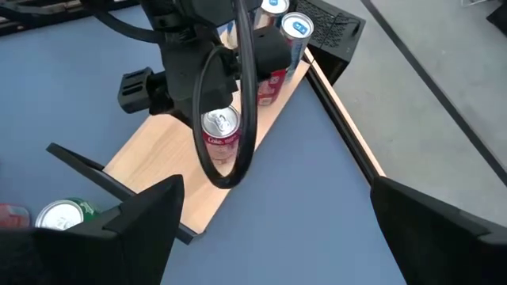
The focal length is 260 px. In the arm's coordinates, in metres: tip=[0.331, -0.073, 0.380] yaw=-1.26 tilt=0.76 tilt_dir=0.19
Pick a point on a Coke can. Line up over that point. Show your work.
Coke can: at (220, 131)
Going straight down, the gripper lands at: (240, 235)
Offset right in the picture ≈ -0.038 m
Offset up in the picture ≈ 0.128 m
Picture right, in the arm's axes = (cos(yaw), sin(yaw)) = (cos(-1.26), sin(-1.26)) = (0.306, -0.952)
Picture up, in the arm's axes = (-sin(yaw), cos(yaw)) = (0.952, 0.306)
Move = offset right * picture right + offset up * picture up = -0.038 * (0.306, -0.952) + 0.128 * (0.952, 0.306) = (0.110, 0.075) m
Goal = tip + move = (0.331, -0.073) + (0.110, 0.075) = (0.441, 0.002) m
Distance to move = sqrt(0.110^2 + 0.075^2) = 0.133 m
Lined up before the move (within 0.02 m)? 0.133 >= 0.02, so no
